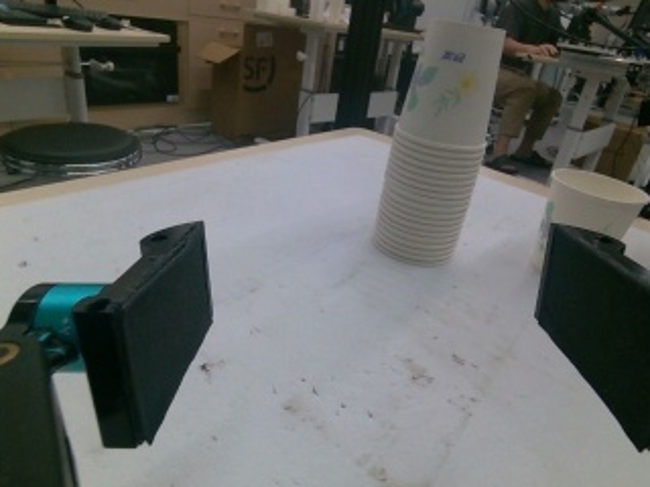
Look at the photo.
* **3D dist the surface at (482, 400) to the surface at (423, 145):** 179 mm
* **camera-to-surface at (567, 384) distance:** 256 mm
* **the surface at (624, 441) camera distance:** 223 mm
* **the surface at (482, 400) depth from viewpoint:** 236 mm
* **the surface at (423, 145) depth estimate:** 321 mm
